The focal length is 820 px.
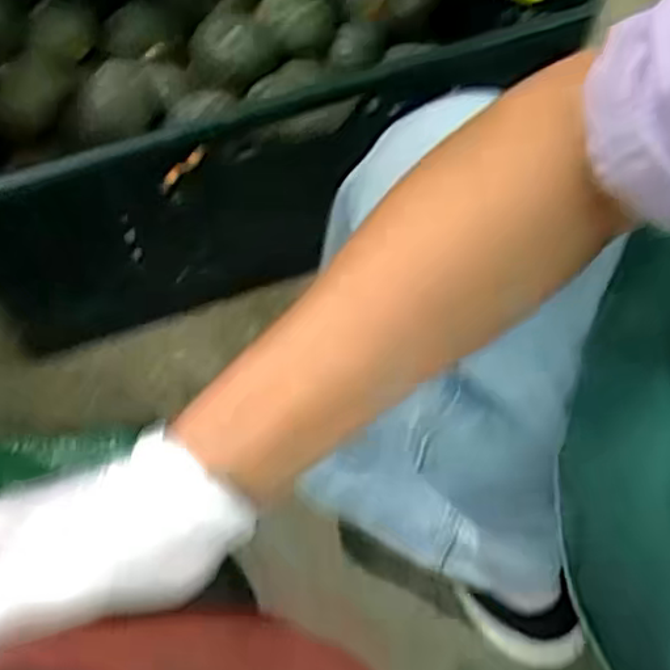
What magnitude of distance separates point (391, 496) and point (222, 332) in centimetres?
28.1

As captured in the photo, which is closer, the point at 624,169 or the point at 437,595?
the point at 624,169

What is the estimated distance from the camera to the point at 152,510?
31.8cm

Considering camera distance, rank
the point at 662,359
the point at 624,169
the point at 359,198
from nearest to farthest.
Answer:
1. the point at 624,169
2. the point at 662,359
3. the point at 359,198

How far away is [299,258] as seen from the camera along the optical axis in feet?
2.705

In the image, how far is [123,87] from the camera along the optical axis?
823mm

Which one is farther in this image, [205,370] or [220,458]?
[205,370]

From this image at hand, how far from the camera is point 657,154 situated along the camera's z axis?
298mm

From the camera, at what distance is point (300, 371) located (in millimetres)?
343

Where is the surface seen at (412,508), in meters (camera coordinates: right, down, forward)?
(0.060, 0.136, 0.671)

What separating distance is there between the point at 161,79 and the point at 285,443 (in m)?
0.659

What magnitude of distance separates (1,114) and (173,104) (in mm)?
186

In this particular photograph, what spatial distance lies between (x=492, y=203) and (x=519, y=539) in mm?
374

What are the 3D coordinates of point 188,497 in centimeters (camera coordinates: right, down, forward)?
(-5.7, 6.2, 31.8)

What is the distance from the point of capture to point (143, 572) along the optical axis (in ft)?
1.054

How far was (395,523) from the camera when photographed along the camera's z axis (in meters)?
0.687

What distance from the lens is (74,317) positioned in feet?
2.754

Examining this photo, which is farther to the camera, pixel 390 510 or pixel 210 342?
pixel 210 342

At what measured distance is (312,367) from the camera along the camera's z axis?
0.344 meters

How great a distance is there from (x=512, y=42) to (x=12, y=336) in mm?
568

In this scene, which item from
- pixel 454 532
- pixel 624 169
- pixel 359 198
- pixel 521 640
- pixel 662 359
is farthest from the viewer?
pixel 521 640

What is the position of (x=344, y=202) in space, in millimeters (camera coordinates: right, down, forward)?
(5, -79, 485)

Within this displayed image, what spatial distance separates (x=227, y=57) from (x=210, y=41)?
0.090ft
